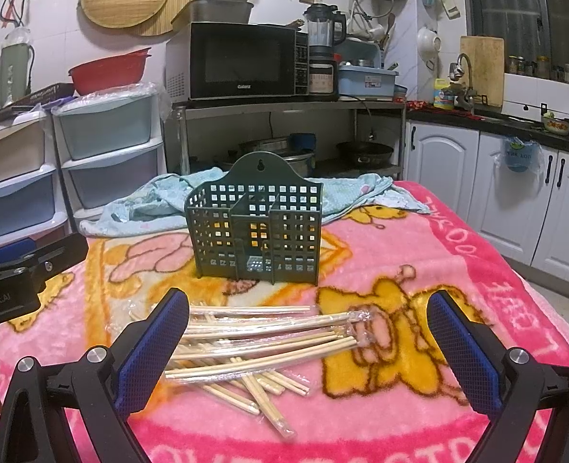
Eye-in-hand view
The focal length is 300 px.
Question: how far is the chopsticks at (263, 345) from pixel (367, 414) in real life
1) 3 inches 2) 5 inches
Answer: 2

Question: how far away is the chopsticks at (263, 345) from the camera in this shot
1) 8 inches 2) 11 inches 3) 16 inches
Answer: 2

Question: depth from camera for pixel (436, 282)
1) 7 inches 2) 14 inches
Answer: 2

